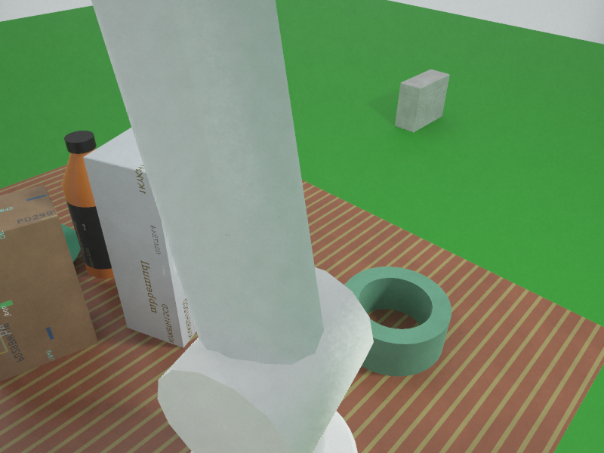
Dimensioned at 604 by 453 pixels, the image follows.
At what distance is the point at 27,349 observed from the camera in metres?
0.504

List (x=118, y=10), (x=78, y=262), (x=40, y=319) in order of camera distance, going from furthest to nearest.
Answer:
1. (x=78, y=262)
2. (x=40, y=319)
3. (x=118, y=10)

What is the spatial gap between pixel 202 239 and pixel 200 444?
15.9 centimetres

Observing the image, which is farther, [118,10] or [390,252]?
[390,252]

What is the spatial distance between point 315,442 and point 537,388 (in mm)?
307

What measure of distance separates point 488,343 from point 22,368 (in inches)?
18.97

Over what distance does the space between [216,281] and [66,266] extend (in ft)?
0.912

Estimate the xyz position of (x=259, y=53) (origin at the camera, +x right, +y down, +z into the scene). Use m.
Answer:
(-0.018, -0.074, 0.219)

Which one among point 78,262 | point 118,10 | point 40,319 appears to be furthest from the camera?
point 78,262

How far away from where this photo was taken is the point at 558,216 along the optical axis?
2.085m

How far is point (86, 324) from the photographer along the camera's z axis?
0.526 metres

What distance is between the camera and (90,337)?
0.537 m

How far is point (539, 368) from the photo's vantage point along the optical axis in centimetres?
53.1

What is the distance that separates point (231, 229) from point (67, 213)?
582 millimetres

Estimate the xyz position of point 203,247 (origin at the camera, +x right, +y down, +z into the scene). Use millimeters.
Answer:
(-49, 10, 255)

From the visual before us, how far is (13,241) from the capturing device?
44.2 centimetres

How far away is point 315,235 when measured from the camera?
70.9 cm

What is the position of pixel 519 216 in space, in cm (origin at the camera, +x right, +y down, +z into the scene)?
(87.7, -4.1, 208.1)

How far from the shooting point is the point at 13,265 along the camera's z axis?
1.482 ft

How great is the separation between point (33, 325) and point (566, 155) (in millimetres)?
2591

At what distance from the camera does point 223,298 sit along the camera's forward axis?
0.271 meters
